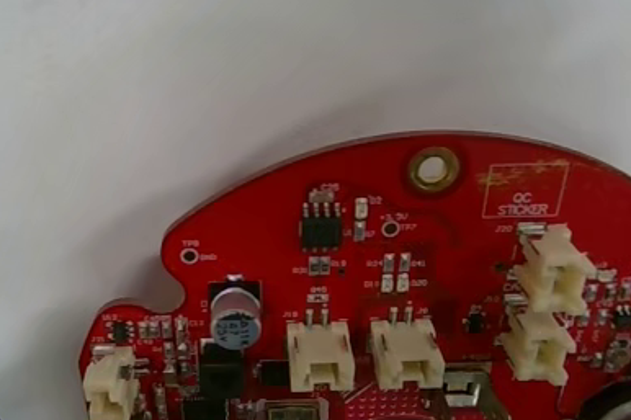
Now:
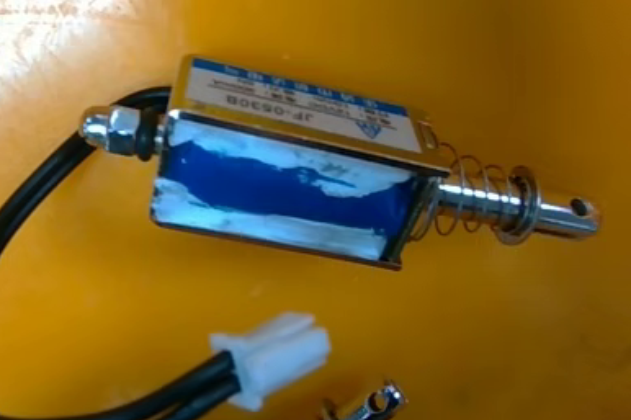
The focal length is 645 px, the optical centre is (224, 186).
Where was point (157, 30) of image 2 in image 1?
out of view
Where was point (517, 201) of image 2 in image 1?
out of view
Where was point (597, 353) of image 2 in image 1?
out of view
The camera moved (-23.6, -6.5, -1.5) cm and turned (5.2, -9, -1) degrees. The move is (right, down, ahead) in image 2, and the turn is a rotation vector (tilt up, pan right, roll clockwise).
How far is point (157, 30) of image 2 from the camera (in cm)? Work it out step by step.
In image 1: out of view, so can't triangulate
Depth ≈ 8.0 cm
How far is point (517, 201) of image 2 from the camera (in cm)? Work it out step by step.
In image 1: out of view, so can't triangulate
Depth ≈ 7.6 cm
